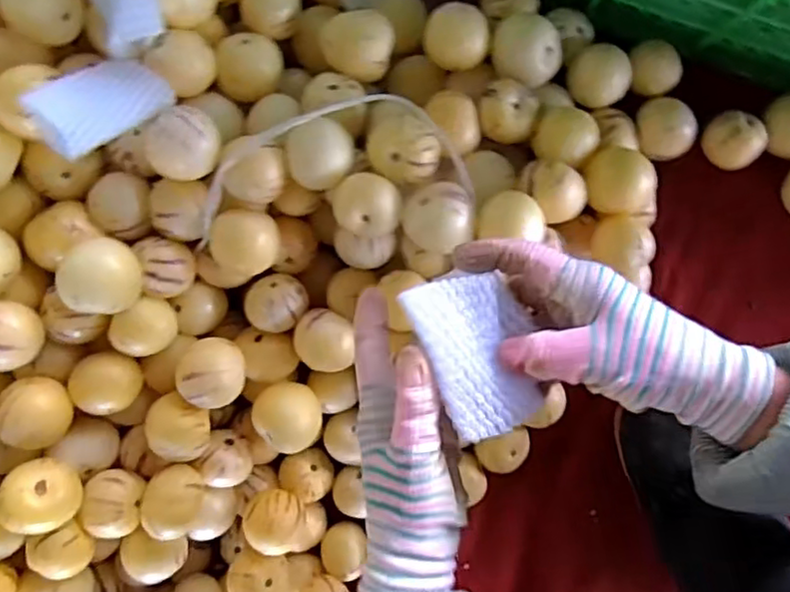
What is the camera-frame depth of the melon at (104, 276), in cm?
45.8
